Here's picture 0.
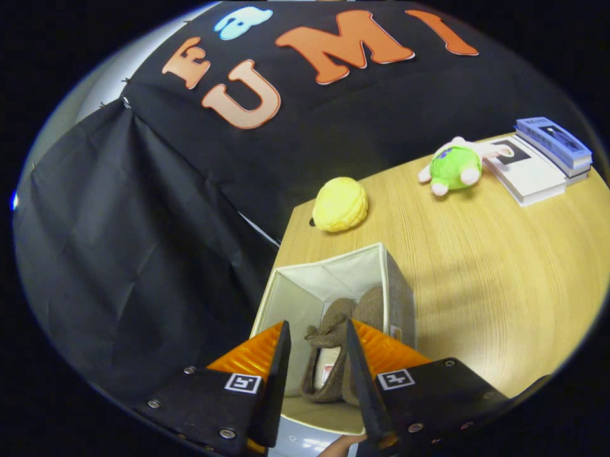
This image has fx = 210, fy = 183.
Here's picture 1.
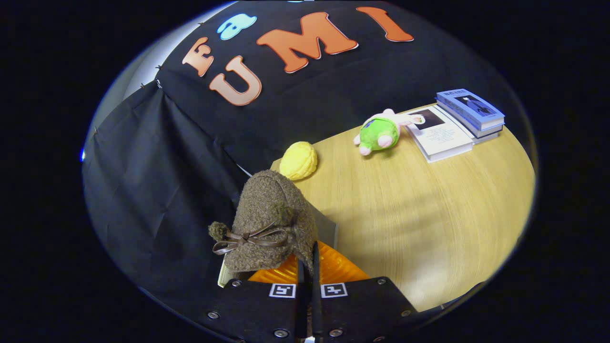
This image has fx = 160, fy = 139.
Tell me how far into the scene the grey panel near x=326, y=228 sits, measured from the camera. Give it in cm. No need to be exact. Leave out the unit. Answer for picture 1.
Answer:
34
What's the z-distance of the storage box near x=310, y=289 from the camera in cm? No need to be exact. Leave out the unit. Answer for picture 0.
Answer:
36
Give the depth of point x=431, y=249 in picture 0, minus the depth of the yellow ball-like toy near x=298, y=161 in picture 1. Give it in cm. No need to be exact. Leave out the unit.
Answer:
-20
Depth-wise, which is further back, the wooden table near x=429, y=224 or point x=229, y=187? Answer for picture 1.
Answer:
point x=229, y=187
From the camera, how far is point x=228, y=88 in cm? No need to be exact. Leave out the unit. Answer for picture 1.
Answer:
64
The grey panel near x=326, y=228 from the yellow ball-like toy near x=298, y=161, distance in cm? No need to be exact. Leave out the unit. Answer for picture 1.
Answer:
32
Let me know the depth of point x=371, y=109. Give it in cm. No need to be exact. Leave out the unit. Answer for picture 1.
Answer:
63
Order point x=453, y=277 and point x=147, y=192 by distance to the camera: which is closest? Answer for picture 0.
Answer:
point x=453, y=277
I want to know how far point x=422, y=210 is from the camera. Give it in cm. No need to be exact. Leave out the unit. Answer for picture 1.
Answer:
29
